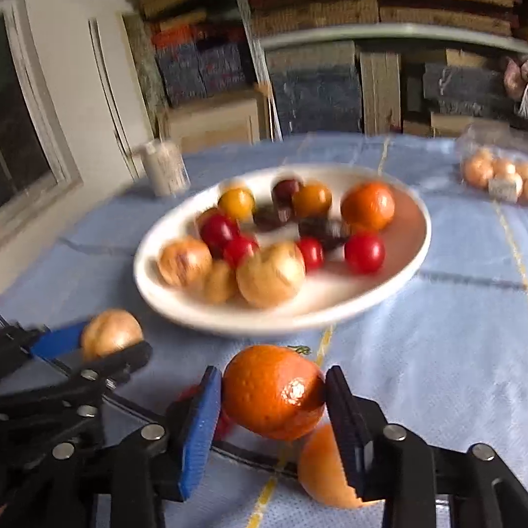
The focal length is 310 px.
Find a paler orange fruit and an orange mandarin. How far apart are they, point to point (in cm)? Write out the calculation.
Paler orange fruit: pixel (324, 469), depth ≈ 11.3 cm
Orange mandarin: pixel (275, 399), depth ≈ 10.9 cm
Difference across the image ≈ 4.0 cm
Depth difference = 11.3 − 10.9 = 0.4 cm
Straight-line distance = √(difference across the image² + depth difference²) = √(4.0² + 0.4²) = 4.0 cm
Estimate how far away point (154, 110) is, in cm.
135.7
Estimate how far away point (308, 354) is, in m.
0.19
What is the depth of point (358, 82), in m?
1.00
